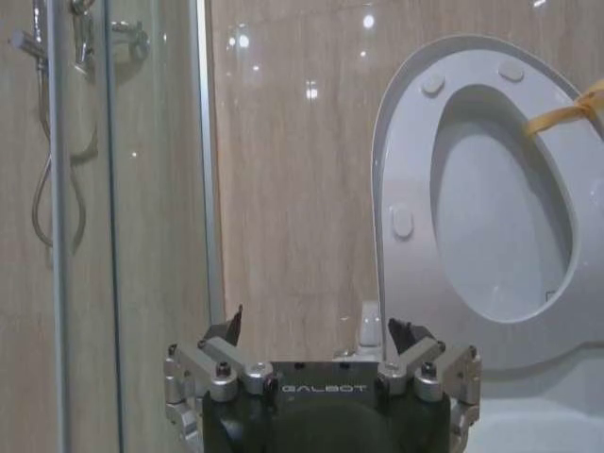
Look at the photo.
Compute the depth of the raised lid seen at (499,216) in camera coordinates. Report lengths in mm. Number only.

531

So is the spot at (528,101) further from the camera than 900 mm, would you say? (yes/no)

no

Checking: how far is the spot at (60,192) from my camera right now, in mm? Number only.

414

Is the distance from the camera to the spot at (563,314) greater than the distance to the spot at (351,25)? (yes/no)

no

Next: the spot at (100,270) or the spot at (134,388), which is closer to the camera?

spot at (100,270)

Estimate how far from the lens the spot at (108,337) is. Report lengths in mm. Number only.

451

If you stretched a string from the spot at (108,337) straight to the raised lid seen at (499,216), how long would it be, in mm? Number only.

656

